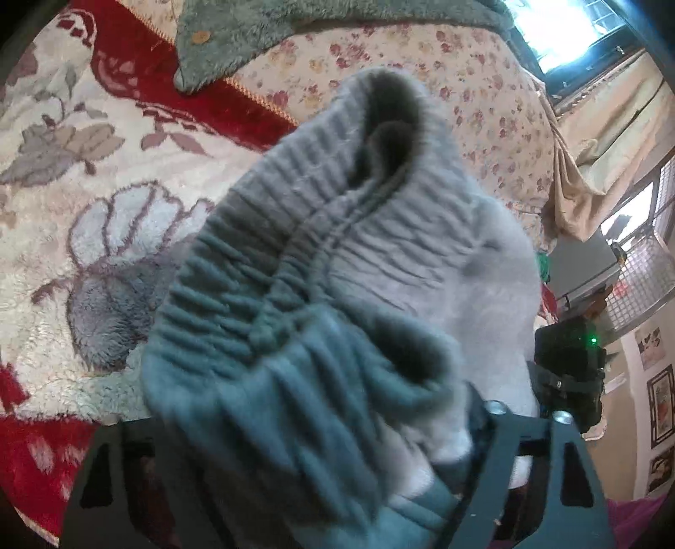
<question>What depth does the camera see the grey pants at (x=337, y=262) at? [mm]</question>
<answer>I'd say 72 mm.</answer>
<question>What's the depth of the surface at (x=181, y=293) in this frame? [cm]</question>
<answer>Estimated at 7.2 cm.</answer>
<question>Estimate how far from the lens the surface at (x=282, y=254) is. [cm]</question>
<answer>About 7.6 cm from the camera.</answer>
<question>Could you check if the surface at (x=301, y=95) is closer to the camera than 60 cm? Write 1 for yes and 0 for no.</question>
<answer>1</answer>
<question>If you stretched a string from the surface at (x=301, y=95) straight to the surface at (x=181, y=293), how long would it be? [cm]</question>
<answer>Around 37.1 cm, point to point.</answer>
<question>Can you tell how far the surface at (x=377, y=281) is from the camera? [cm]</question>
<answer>It's roughly 7.2 cm from the lens.</answer>
